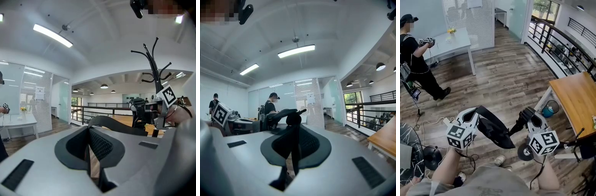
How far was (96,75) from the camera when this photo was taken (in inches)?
89.36

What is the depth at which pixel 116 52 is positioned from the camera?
190.2cm

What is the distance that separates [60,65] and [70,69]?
59.0 cm

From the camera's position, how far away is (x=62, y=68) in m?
2.24

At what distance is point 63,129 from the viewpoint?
2035 mm

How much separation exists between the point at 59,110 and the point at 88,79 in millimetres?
2448

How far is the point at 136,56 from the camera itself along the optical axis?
161.0cm

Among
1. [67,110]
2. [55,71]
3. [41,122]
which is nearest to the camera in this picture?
[41,122]

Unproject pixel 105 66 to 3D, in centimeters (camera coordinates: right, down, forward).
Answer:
(31.6, -121.5, 211.4)

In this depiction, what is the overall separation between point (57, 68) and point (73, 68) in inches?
40.30

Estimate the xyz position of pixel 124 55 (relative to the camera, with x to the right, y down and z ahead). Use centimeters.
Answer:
(101.6, -152.3, 178.4)

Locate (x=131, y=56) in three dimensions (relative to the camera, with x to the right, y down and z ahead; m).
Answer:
(1.236, -1.424, 1.679)

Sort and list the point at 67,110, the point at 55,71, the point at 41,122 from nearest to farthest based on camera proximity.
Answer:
the point at 41,122 < the point at 55,71 < the point at 67,110

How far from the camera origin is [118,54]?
1876mm

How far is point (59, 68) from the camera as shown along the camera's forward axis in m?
2.14

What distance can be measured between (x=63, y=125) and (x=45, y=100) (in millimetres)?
1550

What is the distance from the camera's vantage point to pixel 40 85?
1412 millimetres

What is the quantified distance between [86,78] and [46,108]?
2081mm

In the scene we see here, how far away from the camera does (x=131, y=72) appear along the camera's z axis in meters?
1.78

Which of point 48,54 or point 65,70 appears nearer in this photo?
point 48,54

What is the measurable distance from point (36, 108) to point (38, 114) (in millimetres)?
216

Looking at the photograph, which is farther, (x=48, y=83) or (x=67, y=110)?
(x=67, y=110)

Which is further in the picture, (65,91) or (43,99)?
(65,91)
